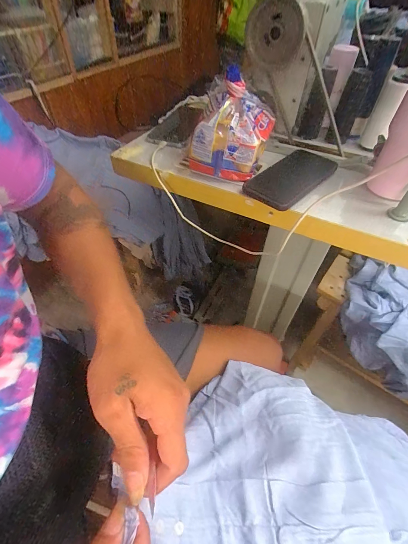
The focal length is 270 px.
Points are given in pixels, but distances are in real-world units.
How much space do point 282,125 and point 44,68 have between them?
84.2cm

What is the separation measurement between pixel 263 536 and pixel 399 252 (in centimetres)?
36.8

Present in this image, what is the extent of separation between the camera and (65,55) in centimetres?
86.3

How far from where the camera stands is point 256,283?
0.673m

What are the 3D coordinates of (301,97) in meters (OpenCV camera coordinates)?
(0.171, -0.307, 0.477)

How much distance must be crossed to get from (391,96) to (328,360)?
0.775 meters

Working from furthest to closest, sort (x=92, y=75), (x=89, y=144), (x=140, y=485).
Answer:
(x=92, y=75), (x=89, y=144), (x=140, y=485)

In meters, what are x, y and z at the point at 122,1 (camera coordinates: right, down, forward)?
(-0.272, -0.905, 0.909)

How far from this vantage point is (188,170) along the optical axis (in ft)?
1.495

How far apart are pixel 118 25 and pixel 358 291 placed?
45.88 inches

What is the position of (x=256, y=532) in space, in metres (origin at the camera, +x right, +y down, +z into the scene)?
(0.057, 0.279, 0.291)

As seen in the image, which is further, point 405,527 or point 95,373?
point 405,527

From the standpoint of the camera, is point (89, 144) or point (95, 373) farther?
point (89, 144)

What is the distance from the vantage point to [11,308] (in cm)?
27.3

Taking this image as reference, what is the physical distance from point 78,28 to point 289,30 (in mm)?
852

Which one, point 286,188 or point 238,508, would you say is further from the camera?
point 286,188

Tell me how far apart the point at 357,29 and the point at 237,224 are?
0.554 m

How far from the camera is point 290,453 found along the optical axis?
33.5cm

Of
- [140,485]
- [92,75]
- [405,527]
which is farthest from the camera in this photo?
[92,75]

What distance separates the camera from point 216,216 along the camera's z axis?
0.475 meters

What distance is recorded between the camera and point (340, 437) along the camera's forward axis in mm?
360

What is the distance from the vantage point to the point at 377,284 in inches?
23.43

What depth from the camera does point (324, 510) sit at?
0.957ft
